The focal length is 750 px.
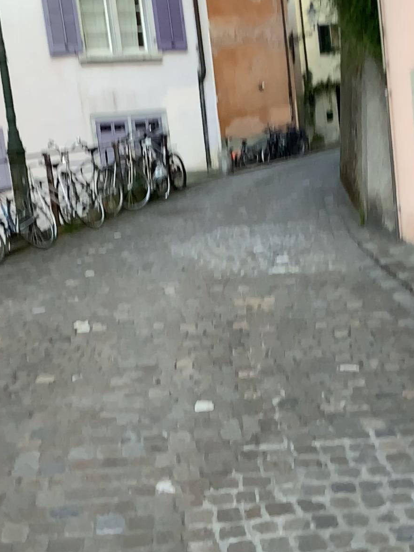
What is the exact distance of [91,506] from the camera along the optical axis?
254 cm

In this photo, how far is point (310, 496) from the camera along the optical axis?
2527 mm

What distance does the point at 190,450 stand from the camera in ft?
9.62

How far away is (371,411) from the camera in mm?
3160

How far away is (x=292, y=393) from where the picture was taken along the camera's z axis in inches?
134

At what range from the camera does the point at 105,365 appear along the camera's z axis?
3.98 metres

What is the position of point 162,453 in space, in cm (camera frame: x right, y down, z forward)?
(-17, 68, 291)

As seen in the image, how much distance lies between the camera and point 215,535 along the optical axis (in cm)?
234

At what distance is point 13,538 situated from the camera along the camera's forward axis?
7.77 feet

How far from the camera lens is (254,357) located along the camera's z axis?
3935 millimetres

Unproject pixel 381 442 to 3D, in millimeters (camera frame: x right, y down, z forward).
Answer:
(649, 622, 2871)

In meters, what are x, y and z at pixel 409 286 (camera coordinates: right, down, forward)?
(1.30, 0.07, 4.93)
